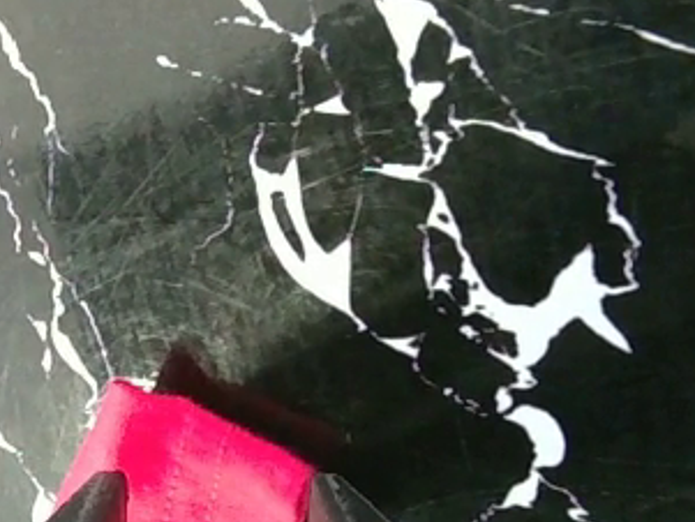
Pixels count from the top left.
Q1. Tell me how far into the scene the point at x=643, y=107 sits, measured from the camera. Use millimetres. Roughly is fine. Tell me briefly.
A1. Approximately 120 millimetres.

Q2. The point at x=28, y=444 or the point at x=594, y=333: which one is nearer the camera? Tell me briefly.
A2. The point at x=594, y=333, I think.

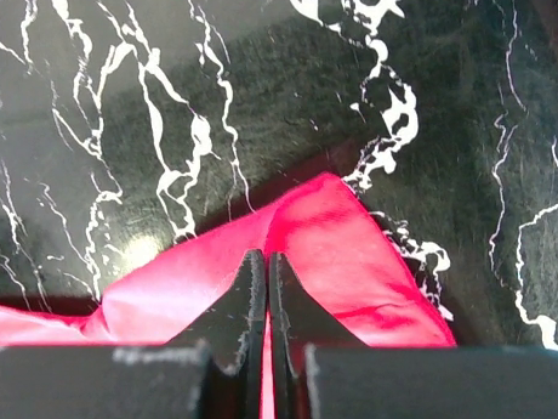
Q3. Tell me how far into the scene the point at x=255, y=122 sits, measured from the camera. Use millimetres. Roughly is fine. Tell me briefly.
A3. Approximately 248 millimetres.

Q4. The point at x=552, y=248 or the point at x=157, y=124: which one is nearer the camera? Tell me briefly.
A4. The point at x=552, y=248, I think.

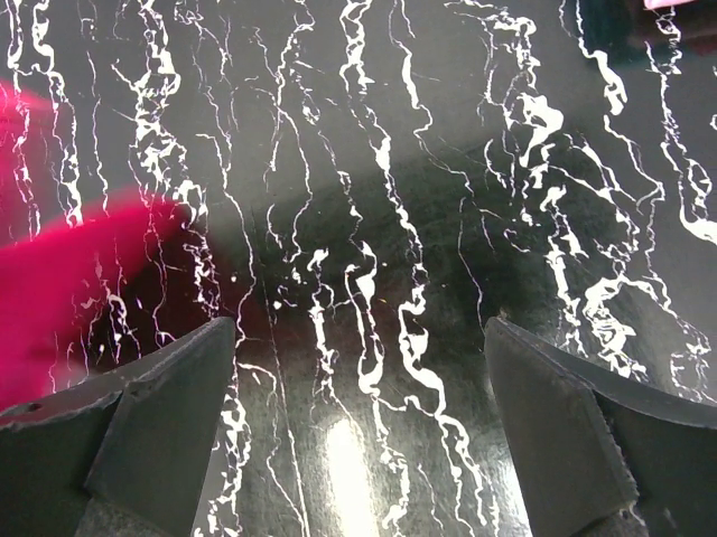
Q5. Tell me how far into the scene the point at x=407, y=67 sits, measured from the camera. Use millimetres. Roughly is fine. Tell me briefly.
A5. Approximately 366 millimetres.

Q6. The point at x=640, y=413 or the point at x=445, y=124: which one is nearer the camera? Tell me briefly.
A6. The point at x=640, y=413, I think.

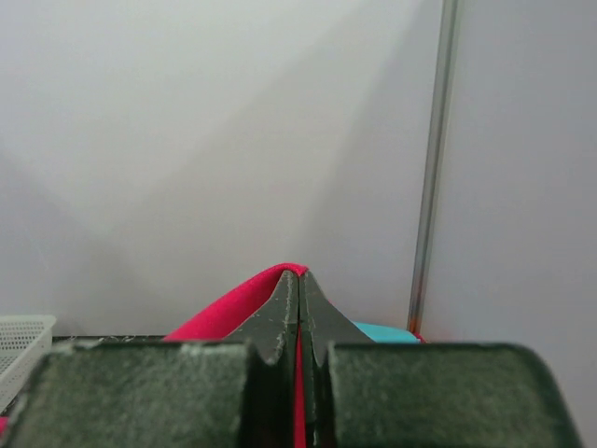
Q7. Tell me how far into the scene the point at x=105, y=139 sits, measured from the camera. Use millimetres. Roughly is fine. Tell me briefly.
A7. Approximately 799 millimetres.

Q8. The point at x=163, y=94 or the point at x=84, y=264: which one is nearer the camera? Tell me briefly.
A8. The point at x=163, y=94, I think.

